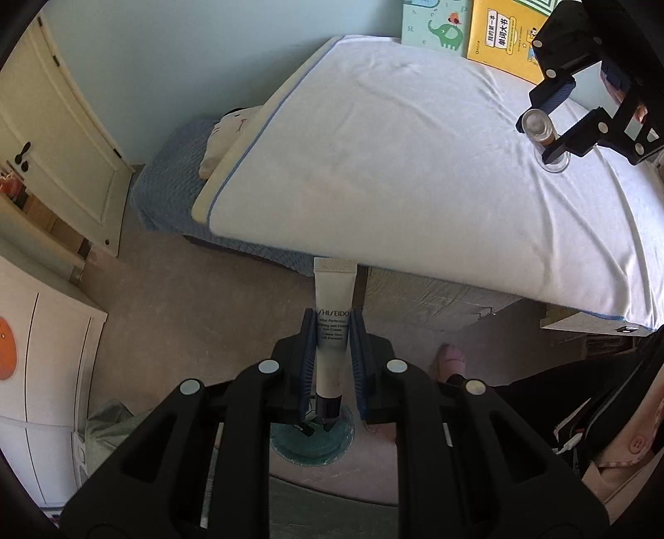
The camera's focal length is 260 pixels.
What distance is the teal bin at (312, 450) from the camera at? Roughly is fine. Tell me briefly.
59 cm.
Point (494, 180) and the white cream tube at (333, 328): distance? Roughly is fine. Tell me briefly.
Close to 29 cm.
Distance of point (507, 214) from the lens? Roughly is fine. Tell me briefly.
Somewhere near 25 cm.
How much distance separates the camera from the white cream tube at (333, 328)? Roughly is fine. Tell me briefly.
Approximately 12 cm.
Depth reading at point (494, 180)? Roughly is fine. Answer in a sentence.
I'd say 27 cm.
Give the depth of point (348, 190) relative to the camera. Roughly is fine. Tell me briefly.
Depth: 27 cm.
